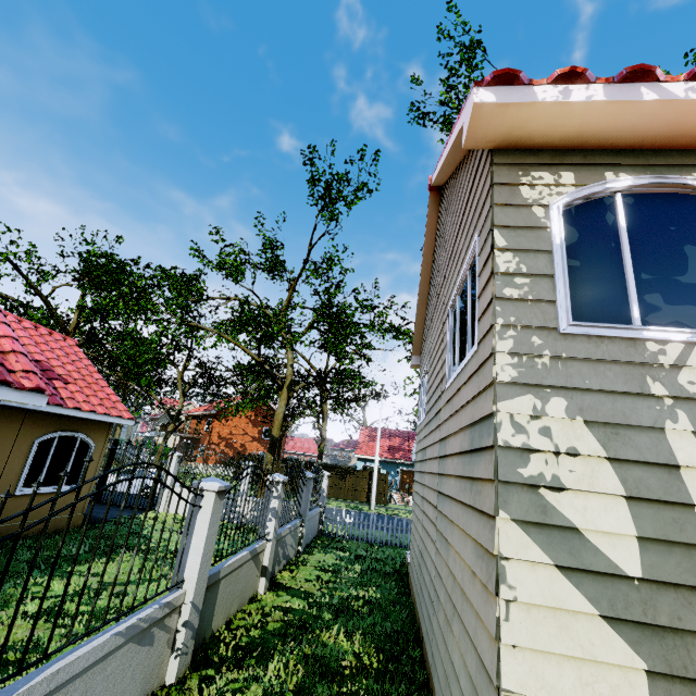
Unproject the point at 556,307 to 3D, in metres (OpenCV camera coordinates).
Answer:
(1.77, -0.35, 2.96)

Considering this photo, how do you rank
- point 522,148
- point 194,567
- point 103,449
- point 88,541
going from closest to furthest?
point 522,148, point 194,567, point 88,541, point 103,449

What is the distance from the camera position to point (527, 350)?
2.86 meters

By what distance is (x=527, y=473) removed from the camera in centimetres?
257

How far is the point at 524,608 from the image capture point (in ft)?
7.61

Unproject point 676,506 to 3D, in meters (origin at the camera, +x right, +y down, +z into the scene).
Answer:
(2.28, 1.10, 2.42)

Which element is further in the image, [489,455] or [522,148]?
[522,148]

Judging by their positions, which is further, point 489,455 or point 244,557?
point 244,557

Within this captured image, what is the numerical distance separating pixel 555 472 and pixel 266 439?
4519 centimetres

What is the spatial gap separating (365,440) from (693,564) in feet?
115

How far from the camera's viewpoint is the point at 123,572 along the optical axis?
7.62m

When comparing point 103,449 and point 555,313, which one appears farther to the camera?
point 103,449

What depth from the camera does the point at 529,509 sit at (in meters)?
2.49

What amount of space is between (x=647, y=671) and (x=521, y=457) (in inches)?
54.4

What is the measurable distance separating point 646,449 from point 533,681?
1.73m

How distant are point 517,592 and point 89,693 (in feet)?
12.7

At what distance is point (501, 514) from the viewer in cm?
250

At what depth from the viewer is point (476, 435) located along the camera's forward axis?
10.6ft

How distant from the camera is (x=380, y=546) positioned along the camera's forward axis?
13.7 meters

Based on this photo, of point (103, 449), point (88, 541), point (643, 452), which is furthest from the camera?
point (103, 449)

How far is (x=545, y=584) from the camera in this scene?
2.34 m

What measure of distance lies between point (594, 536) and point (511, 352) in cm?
139

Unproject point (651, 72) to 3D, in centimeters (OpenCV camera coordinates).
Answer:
(268, -243, 307)
